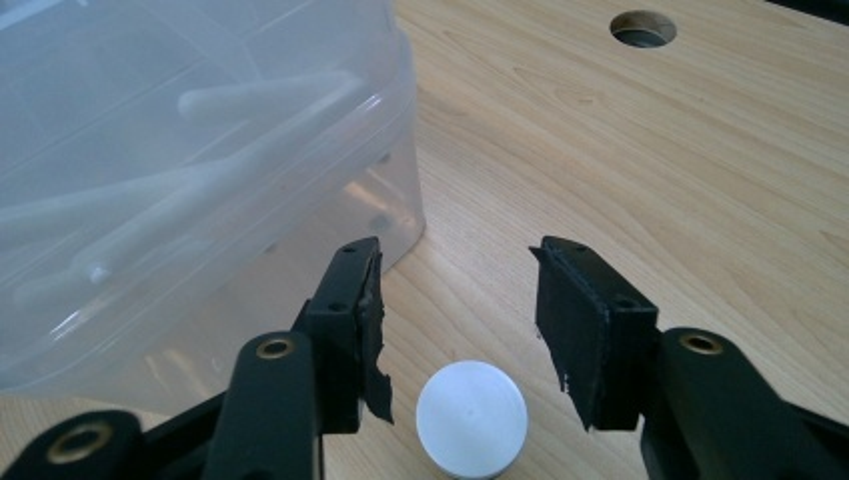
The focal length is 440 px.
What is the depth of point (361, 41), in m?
0.153
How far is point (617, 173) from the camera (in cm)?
27.1
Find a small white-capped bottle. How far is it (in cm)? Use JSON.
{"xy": [471, 419], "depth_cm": 15.4}
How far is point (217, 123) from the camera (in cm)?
13.3
